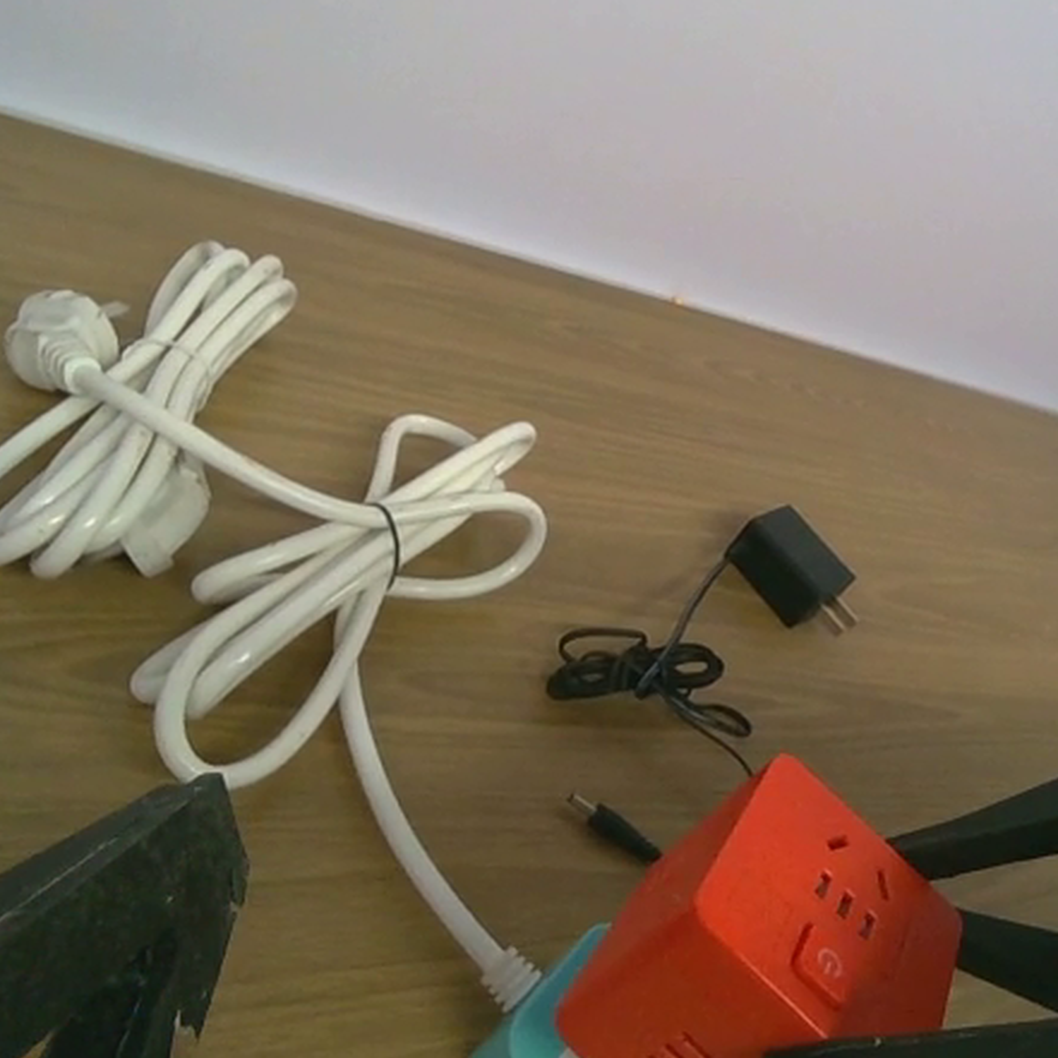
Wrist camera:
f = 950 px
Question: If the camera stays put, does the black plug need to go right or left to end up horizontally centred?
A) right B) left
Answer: B) left

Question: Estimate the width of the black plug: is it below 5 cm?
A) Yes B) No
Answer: A) Yes

